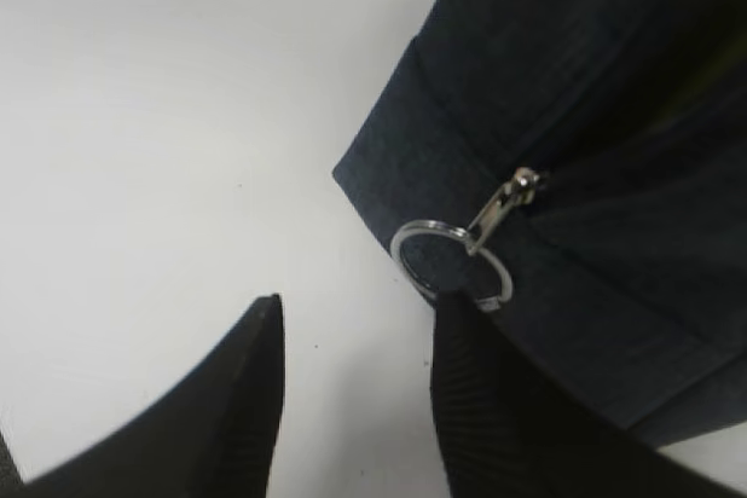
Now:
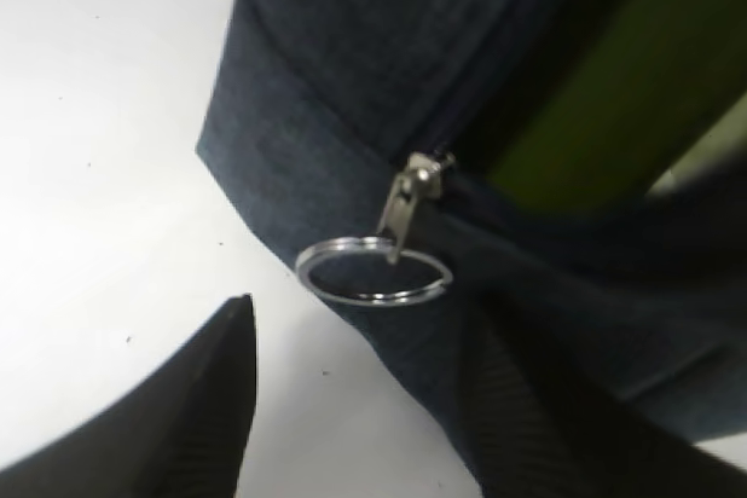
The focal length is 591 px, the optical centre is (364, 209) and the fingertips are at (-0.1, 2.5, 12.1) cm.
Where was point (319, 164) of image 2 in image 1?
[442, 180]
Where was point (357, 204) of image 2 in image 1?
[462, 212]
